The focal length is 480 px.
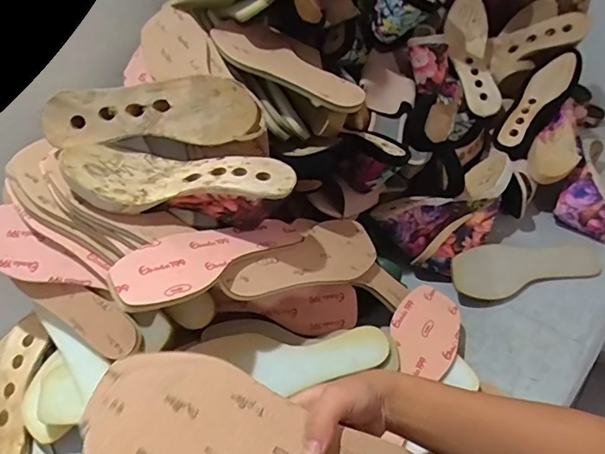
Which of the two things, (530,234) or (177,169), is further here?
(530,234)

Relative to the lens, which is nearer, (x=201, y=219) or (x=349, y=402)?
(x=349, y=402)

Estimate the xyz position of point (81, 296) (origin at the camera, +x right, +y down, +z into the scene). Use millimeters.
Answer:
(-258, 81, 559)

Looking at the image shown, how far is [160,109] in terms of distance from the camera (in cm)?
56.9

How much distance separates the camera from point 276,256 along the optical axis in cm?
56.1

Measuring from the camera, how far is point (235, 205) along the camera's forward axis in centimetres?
53.1

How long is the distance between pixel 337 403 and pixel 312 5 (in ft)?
1.752

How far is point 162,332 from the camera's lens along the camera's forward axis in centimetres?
56.2

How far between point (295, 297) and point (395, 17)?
17.01 inches

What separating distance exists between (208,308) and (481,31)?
74.6cm

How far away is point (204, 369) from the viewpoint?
1.174ft

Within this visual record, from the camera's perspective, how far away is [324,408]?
346 millimetres

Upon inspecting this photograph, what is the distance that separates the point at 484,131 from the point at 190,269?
0.639 m

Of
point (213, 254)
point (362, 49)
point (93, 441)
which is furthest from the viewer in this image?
point (362, 49)

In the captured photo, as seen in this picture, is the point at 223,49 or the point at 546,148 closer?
the point at 223,49

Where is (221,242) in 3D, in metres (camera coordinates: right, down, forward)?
(-0.092, 0.017, 0.540)

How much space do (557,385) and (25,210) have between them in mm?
680

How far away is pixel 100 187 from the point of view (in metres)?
0.507

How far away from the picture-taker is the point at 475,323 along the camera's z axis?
0.683 metres

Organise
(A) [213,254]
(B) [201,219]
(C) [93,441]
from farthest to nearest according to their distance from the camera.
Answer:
(B) [201,219] → (A) [213,254] → (C) [93,441]

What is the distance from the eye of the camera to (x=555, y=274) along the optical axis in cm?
72.3

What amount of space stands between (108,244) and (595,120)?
0.994 meters

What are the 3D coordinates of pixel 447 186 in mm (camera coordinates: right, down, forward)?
(224, -63, 739)
